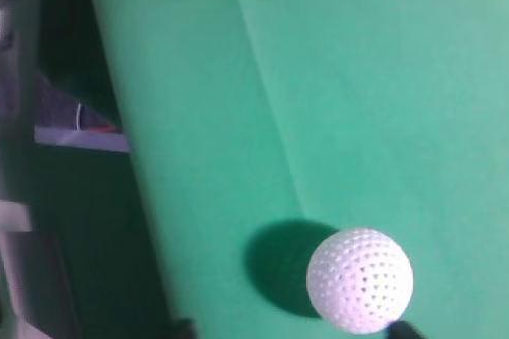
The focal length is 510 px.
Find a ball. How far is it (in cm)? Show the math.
Position in the image: (361, 280)
Opposite edges: (306, 281), (412, 281)
Size in pixels = 412 - 306 = 106 px
Actual size: about 4.0 cm
Depth = focal length * actual size / size in pixels = 510 * 4.0 / 106 = 19.2 cm
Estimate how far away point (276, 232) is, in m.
0.218
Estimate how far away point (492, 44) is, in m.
0.232
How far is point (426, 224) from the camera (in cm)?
22.0
